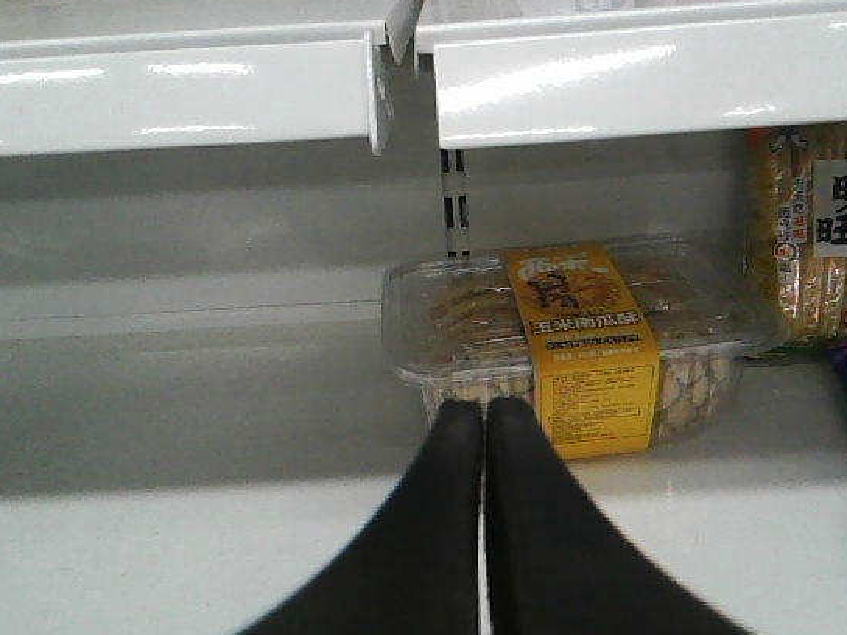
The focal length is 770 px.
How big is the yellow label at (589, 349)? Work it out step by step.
True span ~ 14.9 cm
Edge pixels: (567, 246), (612, 452)
Span in pixels = sqrt((612 - 567)**2 + (452 - 246)**2) = 211 px
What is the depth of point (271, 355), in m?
0.625
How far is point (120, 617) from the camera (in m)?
0.403
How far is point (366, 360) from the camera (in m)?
0.610
